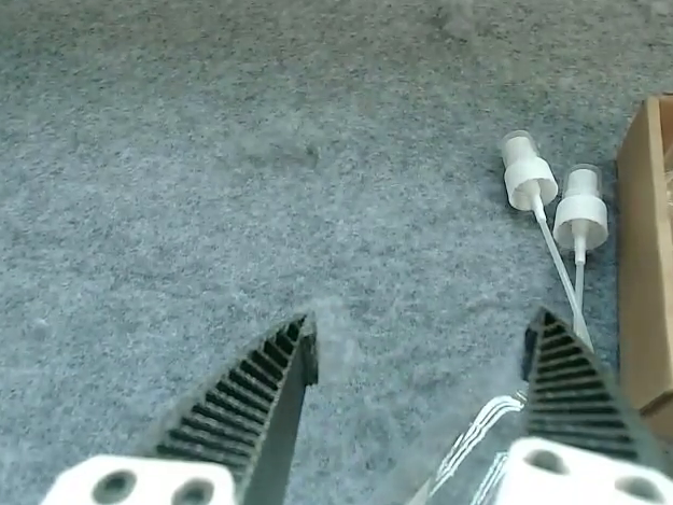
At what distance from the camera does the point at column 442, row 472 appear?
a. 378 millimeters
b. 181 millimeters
b. 181 millimeters
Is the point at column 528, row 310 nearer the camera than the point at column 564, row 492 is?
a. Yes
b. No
b. No
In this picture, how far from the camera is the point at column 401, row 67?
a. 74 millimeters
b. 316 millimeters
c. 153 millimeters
b. 316 millimeters
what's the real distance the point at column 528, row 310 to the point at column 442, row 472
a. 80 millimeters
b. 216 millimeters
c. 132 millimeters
a. 80 millimeters
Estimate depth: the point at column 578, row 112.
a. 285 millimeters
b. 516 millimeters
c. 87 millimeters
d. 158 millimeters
a. 285 millimeters
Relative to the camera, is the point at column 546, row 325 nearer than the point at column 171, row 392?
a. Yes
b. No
a. Yes
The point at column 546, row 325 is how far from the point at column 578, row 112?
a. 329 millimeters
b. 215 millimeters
b. 215 millimeters
